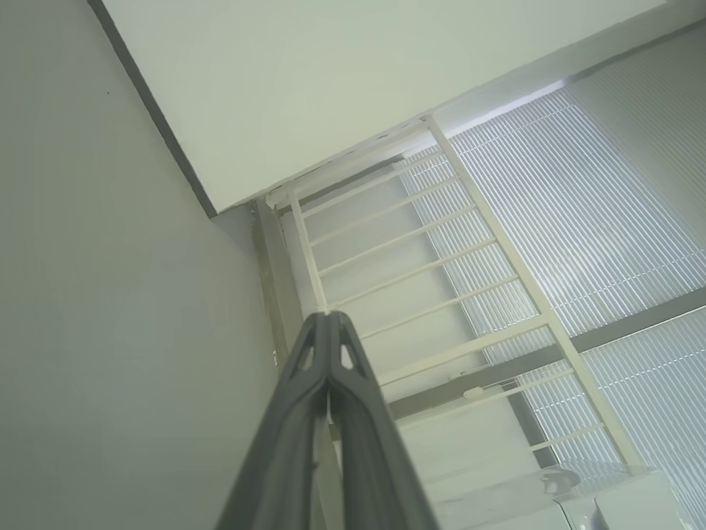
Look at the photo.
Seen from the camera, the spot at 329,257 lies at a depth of 65 inches.
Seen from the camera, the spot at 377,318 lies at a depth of 57 inches.
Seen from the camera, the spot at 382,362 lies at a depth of 55 inches.
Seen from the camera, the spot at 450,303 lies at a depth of 55 inches.
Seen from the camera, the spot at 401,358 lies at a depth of 54 inches.
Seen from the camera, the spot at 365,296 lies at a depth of 59 inches.
